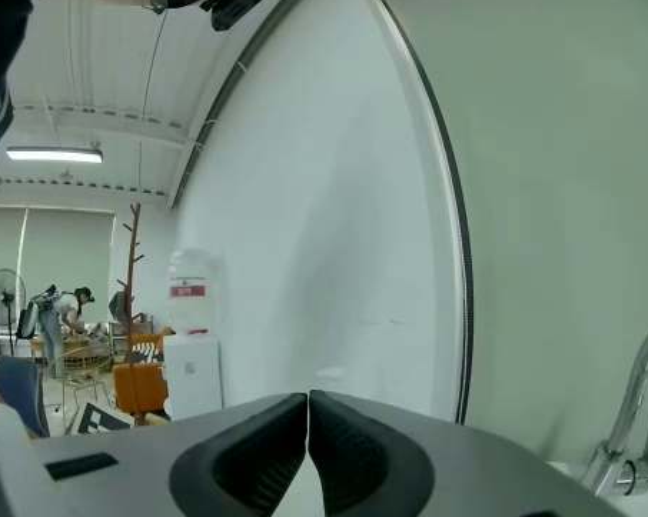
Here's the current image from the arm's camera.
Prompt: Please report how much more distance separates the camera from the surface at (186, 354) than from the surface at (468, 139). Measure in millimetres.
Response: about 506 mm

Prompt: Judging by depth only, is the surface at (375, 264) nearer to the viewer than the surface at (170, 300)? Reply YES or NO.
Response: YES

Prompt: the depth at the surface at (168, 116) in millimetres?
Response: about 1687 mm

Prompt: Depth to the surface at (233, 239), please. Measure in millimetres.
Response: about 967 mm

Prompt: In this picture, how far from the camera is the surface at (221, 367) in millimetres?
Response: about 1005 mm

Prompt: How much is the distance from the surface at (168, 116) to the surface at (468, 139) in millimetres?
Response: about 2543 mm

